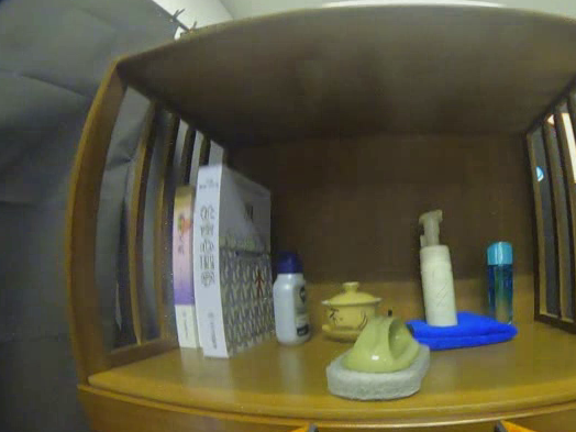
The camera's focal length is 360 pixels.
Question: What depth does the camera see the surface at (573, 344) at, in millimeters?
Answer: 269 millimeters.

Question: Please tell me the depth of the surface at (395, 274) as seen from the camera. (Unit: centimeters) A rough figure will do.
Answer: 54 centimeters.

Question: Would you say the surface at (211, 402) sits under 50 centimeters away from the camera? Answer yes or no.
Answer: Yes.

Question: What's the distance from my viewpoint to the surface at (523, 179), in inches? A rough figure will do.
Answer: 20 inches.

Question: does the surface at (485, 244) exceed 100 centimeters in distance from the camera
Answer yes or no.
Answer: No.

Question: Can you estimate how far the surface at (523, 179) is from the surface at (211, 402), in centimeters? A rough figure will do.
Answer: 57 centimeters.

